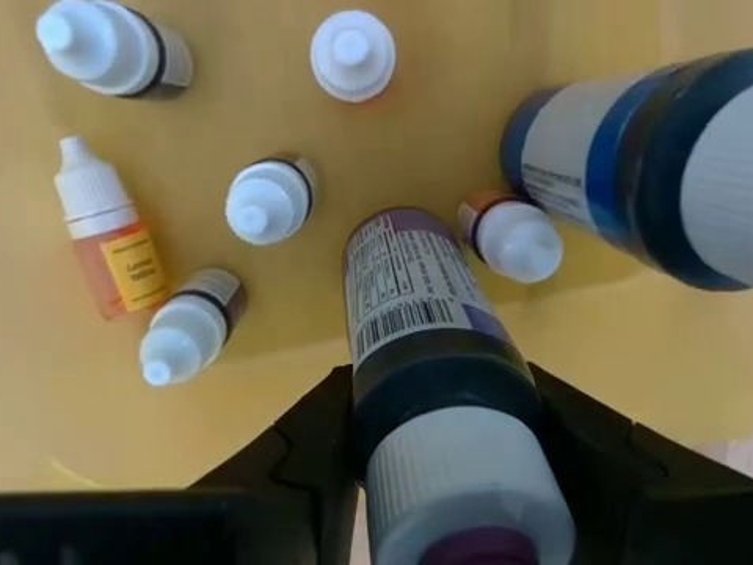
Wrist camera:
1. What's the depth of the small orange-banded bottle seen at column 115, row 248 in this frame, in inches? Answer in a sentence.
Relative to the camera, the small orange-banded bottle seen at column 115, row 248 sits at a depth of 5.4 in.
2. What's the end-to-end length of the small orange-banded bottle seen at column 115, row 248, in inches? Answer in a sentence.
In the real world, the longest dimension of the small orange-banded bottle seen at column 115, row 248 is about 1.9 in.
